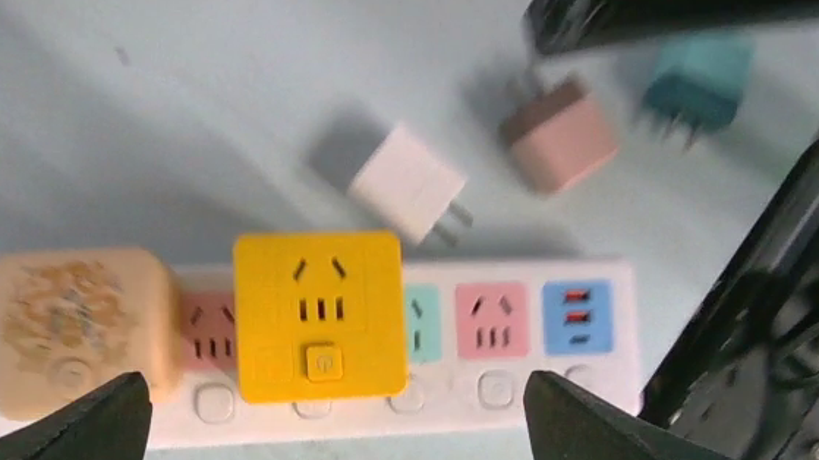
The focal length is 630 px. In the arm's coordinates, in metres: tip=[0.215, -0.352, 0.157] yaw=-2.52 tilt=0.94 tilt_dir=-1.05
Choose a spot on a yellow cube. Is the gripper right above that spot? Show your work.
Yellow cube: at (320, 305)
Spot straight below the gripper: (316, 372)
Gap right in the picture ≈ 0.001 m
Gap up in the picture ≈ 0.022 m
Picture right, in the arm's axes = (cos(yaw), sin(yaw)) = (cos(-2.52), sin(-2.52)) = (-0.813, -0.582)
Picture up, in the arm's axes = (-sin(yaw), cos(yaw)) = (0.582, -0.813)
Move = gap right × picture right + gap up × picture up = 0.001 × (-0.813, -0.582) + 0.022 × (0.582, -0.813) = (0.012, -0.018) m
Target = tip + move = (0.215, -0.352) + (0.012, -0.018) = (0.227, -0.370) m
Distance to move = √(0.012² + (-0.018)²) = 0.022 m
Lined up (within 0.02 m)? 0.022 ≥ 0.02, so no
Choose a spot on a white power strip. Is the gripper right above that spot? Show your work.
White power strip: at (506, 317)
Spot straight below the gripper: (316, 372)
Gap right in the picture ≈ 0.093 m
Gap up in the picture ≈ 0.021 m
Picture right, in the arm's axes = (cos(yaw), sin(yaw)) = (cos(-2.52), sin(-2.52)) = (-0.813, -0.582)
Picture up, in the arm's axes = (-sin(yaw), cos(yaw)) = (0.582, -0.813)
Move = gap right × picture right + gap up × picture up = 0.093 × (-0.813, -0.582) + 0.021 × (0.582, -0.813) = (-0.063, -0.071) m
Target = tip + move = (0.215, -0.352) + (-0.063, -0.071) = (0.152, -0.423) m
Distance to move = √((-0.063)² + (-0.071)²) = 0.095 m
Lined up (within 0.02 m)? 0.095 ≥ 0.02, so no
